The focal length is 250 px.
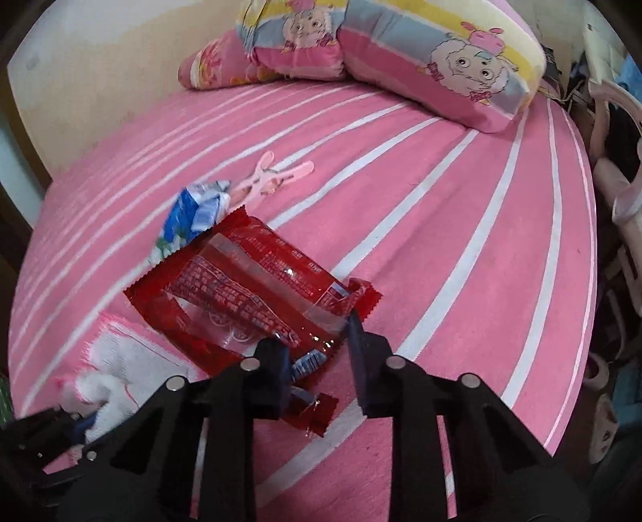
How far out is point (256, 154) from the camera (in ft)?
0.86

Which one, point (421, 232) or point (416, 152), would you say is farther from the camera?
point (416, 152)

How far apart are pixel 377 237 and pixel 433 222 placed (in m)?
0.05

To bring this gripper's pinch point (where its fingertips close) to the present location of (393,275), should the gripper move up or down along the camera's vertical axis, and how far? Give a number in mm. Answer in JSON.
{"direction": "up", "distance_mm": 26}

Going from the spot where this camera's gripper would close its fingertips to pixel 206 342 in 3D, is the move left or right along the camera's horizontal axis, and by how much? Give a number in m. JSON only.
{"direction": "left", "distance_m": 0.049}

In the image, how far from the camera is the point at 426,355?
0.11m

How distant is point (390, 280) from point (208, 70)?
83.4cm

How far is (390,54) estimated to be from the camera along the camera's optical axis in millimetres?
269

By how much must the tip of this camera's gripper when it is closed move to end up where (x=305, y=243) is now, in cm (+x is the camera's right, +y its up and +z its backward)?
(-1.2, 4.7, -4.5)

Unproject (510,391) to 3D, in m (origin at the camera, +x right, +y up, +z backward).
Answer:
(0.104, -0.074, -0.092)

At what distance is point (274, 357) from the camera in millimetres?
81

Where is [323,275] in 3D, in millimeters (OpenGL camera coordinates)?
(1, -9, -124)

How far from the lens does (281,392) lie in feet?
0.22

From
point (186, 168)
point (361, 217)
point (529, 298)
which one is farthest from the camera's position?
point (186, 168)

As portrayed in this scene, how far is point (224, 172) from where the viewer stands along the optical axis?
0.813 feet

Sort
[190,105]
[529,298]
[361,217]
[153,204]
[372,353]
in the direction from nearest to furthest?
[372,353]
[529,298]
[361,217]
[153,204]
[190,105]

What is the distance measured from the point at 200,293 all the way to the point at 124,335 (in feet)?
0.38

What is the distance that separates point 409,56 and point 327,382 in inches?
15.64

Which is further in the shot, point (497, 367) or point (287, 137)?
point (287, 137)

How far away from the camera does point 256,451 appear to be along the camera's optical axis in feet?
0.30

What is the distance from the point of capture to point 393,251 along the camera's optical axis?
161 millimetres

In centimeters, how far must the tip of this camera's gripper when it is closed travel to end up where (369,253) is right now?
6.0

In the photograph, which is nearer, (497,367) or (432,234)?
(497,367)

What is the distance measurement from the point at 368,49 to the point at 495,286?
0.39 metres

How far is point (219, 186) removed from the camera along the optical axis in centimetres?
19.1

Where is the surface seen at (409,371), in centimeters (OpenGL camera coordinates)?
(2.8, -3.7, -7.1)

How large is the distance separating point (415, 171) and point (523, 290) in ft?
0.48
